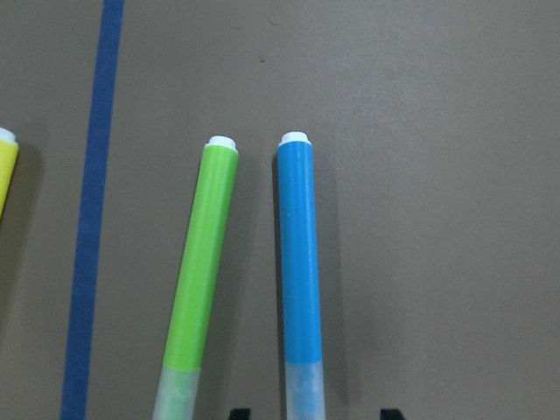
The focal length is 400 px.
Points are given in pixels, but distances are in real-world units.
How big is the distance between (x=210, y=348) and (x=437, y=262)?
10.5cm

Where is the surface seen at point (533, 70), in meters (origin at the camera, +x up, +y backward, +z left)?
(0.068, -0.198, -0.125)

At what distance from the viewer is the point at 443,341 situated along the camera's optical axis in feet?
0.568

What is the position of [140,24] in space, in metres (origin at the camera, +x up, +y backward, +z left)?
(0.088, -0.194, 0.067)

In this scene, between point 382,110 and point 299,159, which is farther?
point 382,110

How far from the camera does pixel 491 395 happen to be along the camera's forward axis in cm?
17.0

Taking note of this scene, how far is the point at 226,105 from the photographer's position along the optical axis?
18.8cm

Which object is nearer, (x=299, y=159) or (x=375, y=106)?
(x=299, y=159)

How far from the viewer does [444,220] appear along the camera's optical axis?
0.183 meters

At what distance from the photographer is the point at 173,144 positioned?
0.184 m

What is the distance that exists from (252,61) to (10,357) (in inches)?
6.54

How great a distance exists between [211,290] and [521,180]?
0.150 metres

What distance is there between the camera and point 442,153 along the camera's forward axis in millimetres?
188

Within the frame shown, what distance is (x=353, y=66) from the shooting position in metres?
0.194

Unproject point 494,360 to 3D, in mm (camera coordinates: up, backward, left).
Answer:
(-65, -173, -92)

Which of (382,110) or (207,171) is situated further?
(382,110)

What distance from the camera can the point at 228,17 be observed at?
0.196 m

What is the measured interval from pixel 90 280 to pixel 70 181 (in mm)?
45

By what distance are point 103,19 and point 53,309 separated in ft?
0.446

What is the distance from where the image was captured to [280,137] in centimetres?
18.7

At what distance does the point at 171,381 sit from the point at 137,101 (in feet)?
0.402
